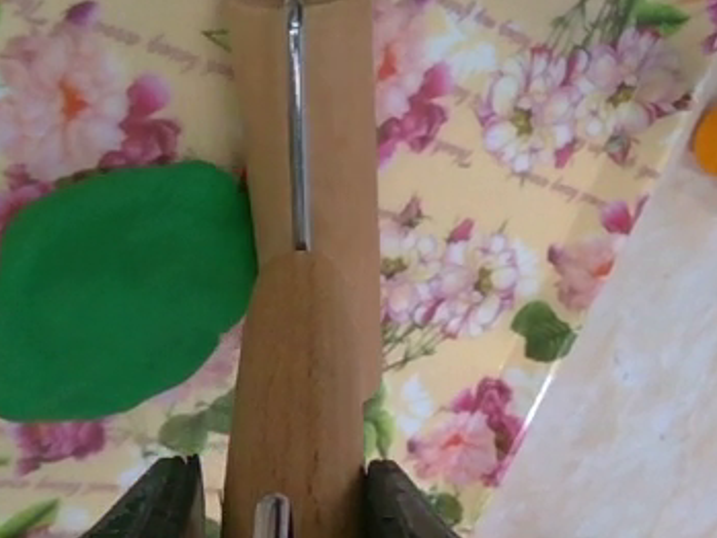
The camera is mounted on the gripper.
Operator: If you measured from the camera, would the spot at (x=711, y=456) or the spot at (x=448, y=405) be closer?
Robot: spot at (x=448, y=405)
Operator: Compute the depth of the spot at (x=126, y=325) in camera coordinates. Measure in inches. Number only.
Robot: 8.4
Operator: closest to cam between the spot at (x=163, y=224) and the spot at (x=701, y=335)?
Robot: spot at (x=163, y=224)
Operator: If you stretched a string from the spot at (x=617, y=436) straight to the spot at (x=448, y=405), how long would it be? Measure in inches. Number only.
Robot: 4.2
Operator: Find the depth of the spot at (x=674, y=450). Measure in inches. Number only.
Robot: 15.8
